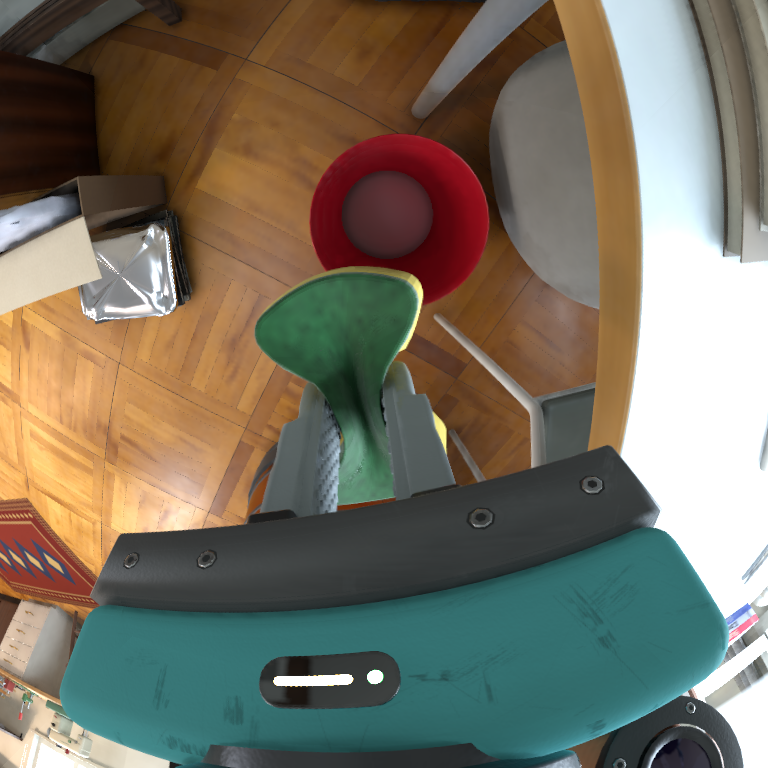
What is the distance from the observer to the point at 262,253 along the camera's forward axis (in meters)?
0.79

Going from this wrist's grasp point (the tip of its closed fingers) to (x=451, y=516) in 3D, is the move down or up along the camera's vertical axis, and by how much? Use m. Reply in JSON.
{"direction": "down", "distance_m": 0.019}

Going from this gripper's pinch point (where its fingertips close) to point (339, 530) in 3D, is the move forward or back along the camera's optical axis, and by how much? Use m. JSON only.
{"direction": "back", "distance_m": 0.091}

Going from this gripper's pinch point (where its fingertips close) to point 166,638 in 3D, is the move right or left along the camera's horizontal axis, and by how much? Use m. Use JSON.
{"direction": "left", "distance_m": 0.025}

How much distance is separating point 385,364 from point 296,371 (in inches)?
1.18

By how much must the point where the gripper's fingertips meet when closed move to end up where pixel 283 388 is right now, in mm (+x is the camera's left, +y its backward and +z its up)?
(255, -806, -9)

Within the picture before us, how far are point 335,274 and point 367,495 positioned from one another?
9.7 centimetres

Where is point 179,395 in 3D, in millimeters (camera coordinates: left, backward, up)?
(577, -945, -32)

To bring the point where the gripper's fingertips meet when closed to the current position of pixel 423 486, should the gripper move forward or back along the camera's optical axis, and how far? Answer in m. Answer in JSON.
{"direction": "back", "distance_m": 0.069}

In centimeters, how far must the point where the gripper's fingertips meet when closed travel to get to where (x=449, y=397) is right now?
87.6

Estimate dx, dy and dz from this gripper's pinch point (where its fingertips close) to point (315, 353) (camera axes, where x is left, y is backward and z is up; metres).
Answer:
(0.013, 0.028, 0.013)

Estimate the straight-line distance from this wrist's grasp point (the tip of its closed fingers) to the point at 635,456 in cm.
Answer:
14.5

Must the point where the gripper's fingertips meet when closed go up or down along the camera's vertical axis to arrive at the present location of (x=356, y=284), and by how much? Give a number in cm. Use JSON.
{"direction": "up", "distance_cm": 3.5}

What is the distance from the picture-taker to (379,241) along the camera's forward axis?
0.80 meters

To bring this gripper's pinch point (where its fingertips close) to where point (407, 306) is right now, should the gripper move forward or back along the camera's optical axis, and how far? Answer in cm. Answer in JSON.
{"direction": "back", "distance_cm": 3.5}

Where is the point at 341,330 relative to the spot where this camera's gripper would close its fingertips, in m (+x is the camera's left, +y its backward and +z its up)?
(0.004, 0.027, 0.021)

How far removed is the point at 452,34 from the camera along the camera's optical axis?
0.56 metres

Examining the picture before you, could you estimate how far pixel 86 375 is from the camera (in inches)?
34.91

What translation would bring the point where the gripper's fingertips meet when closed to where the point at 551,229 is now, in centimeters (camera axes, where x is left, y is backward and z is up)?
(-26.4, -34.2, 23.8)
